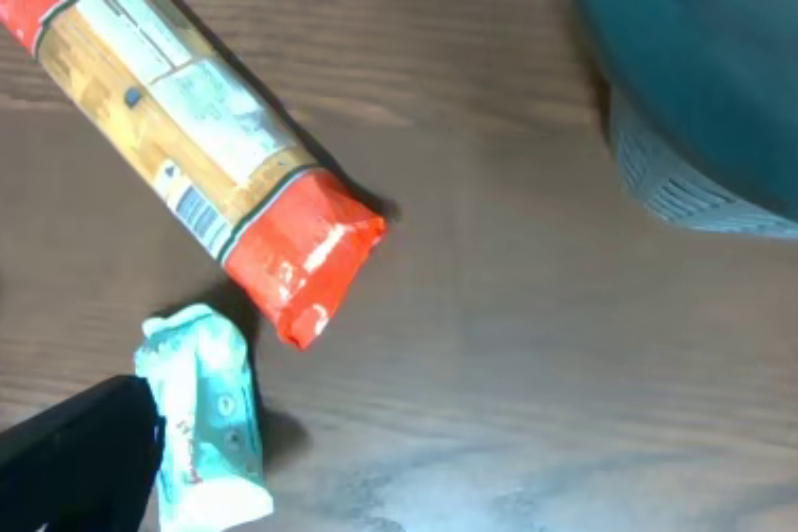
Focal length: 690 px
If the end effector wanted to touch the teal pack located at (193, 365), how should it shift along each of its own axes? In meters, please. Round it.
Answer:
left: 0.15, down: 0.17 and forward: 0.20
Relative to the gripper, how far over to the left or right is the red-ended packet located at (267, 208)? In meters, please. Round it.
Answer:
left: 0.12
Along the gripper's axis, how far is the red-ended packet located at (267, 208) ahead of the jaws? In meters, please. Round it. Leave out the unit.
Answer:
0.26
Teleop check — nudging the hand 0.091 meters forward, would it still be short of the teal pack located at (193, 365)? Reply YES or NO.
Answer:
YES
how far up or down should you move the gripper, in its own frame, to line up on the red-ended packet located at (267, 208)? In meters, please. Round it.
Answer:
down: 0.11
